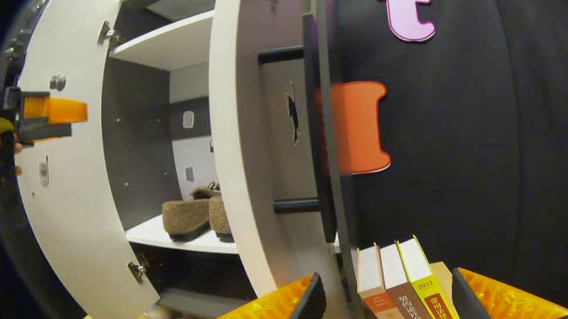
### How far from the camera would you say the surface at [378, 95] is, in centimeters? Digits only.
79.9

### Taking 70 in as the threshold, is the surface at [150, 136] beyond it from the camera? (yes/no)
no

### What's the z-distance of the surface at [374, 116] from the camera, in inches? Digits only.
31.8

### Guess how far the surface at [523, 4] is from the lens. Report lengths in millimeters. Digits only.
557

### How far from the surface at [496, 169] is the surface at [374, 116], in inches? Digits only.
19.3

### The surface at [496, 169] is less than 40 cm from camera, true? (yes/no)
no

